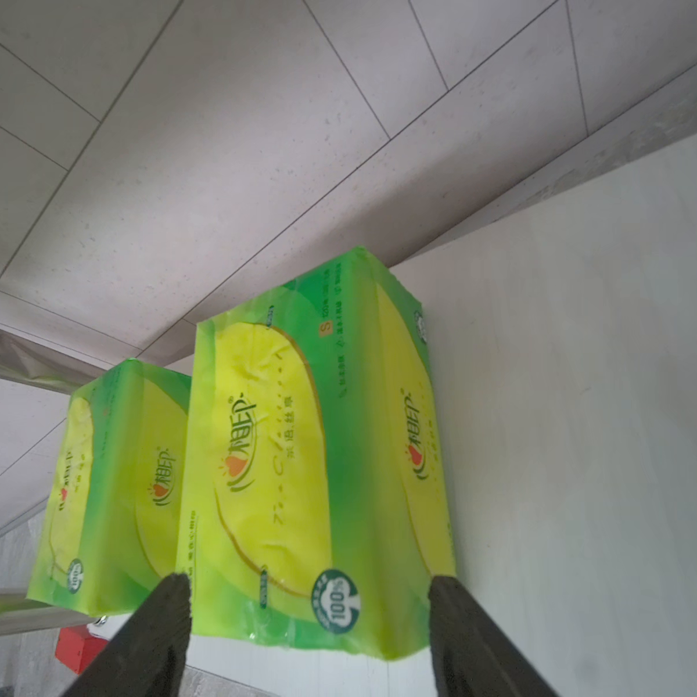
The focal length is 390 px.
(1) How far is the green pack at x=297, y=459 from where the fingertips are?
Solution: 1.8 in
